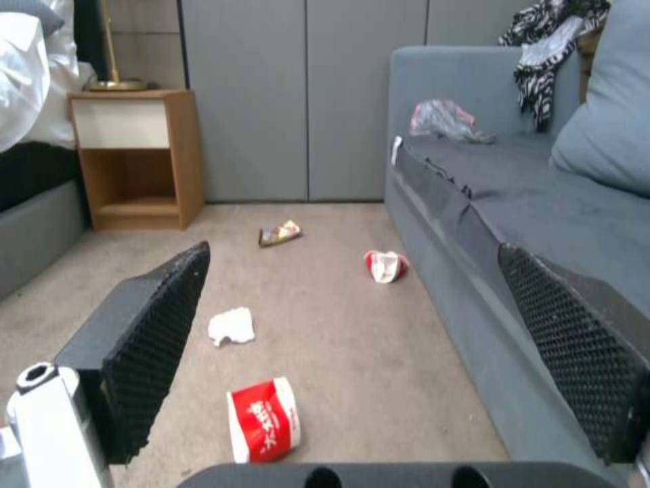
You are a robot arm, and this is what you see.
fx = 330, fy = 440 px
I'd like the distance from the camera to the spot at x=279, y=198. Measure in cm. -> 168.7 centimeters
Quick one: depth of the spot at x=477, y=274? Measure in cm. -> 65.1 centimeters
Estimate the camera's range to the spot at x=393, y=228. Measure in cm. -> 139.9 centimeters
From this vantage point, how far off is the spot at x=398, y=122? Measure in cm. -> 145.3 centimeters
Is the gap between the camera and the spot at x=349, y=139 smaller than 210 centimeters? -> yes
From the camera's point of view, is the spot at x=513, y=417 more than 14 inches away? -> yes
